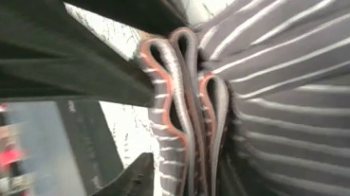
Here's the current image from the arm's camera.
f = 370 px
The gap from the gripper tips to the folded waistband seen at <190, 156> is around 0.9 cm.
